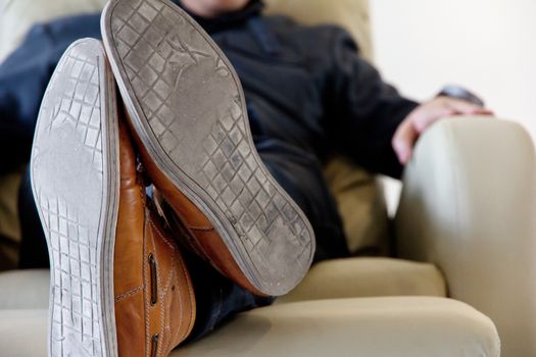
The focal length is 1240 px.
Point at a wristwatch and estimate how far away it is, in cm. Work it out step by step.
Position in the image: (460, 94)
Endpoints: (442, 89), (483, 101)
Size in the image = √((483 - 442)² + (101 - 89)²) = 43 px
Actual size ≈ 7.0 cm
Distance from the camera = focal length · actual size / size in the image = 1240 · 7.0 / 43 = 201.9 cm
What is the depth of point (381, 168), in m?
2.176
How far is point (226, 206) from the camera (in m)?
1.506
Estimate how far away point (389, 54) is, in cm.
287.0
